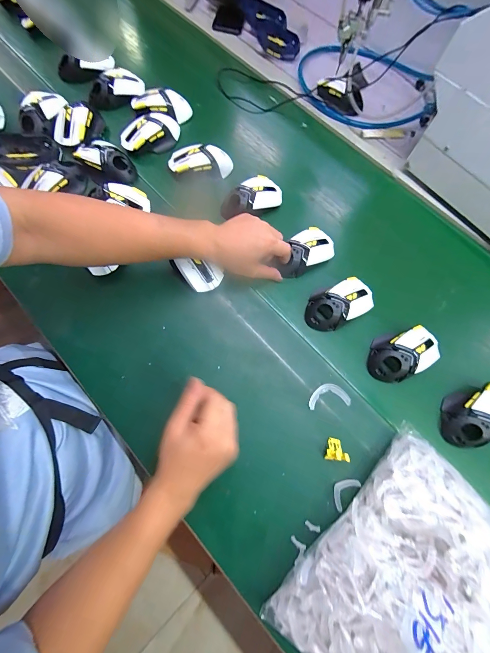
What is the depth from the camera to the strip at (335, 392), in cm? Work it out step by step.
Edges: (308, 404), (350, 399)
True size across the line of sight ≈ 6.6 cm
Apparent size = √((350 - 308)² + (404 - 399)²) = 42 px
Focal length ≈ 270 px
Depth = focal length · true size / apparent size = 270 · 6.6 / 42 = 42.4 cm
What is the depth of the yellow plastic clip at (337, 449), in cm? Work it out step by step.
Edges: (323, 457), (350, 457)
True size across the line of sight ≈ 3.7 cm
Apparent size = 350 - 323 = 27 px
Depth = focal length · true size / apparent size = 270 · 3.7 / 27 = 37.0 cm
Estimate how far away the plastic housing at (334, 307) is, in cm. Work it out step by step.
Edges: (305, 322), (370, 289)
True size across the line of sight ≈ 12.2 cm
Apparent size = √((370 - 305)² + (322 - 289)²) = 73 px
Depth = focal length · true size / apparent size = 270 · 12.2 / 73 = 45.1 cm
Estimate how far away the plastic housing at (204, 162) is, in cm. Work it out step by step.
Edges: (168, 161), (233, 167)
True size across the line of sight ≈ 12.9 cm
Apparent size = √((233 - 168)² + (167 - 161)²) = 65 px
Depth = focal length · true size / apparent size = 270 · 12.9 / 65 = 53.6 cm
